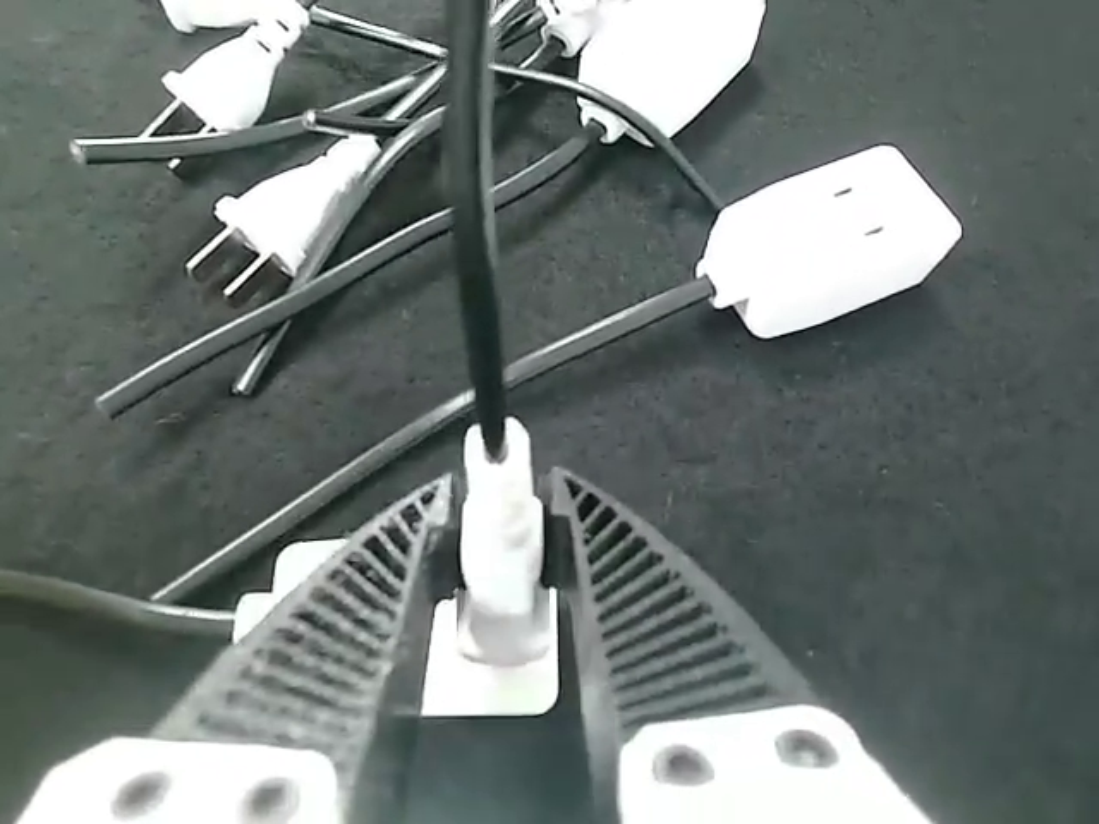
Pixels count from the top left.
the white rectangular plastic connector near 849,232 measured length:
54 mm
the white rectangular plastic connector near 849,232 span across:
32 mm
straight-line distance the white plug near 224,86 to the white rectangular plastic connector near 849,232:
153 mm
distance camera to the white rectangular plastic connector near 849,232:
169 mm
